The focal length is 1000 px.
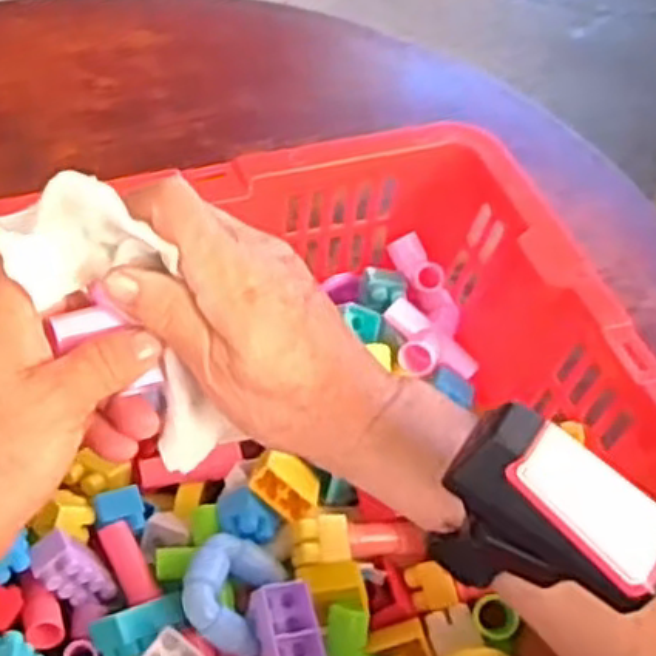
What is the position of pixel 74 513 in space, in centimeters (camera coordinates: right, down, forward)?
(-12.8, 9.4, 49.0)

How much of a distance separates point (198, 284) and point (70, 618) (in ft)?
0.696

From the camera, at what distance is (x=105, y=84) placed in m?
0.833

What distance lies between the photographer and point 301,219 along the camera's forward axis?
0.571 m

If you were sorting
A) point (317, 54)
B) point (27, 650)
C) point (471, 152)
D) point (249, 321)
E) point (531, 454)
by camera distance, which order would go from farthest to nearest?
point (317, 54) > point (471, 152) > point (27, 650) > point (249, 321) > point (531, 454)

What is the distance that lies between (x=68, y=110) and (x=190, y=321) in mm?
503

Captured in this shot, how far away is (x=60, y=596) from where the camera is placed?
1.542 feet

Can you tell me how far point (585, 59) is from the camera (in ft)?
5.912

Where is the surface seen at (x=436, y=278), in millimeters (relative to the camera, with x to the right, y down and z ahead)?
(58, -27, 578)

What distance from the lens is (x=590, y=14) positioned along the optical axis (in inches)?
73.95

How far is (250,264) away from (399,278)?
0.241 m

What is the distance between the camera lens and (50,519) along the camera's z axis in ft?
1.621

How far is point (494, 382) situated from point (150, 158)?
37.0 cm

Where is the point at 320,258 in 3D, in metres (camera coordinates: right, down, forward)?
(-0.006, -0.040, 0.595)

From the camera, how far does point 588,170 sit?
817 mm

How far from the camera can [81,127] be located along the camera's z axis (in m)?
0.799

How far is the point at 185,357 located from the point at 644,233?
0.499 metres

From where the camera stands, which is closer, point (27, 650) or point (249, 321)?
point (249, 321)

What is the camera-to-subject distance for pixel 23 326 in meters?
0.339

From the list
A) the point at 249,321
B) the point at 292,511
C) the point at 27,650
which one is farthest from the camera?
the point at 292,511

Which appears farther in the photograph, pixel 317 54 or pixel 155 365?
pixel 317 54

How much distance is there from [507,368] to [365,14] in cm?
139.8

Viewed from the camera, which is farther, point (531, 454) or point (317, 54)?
point (317, 54)
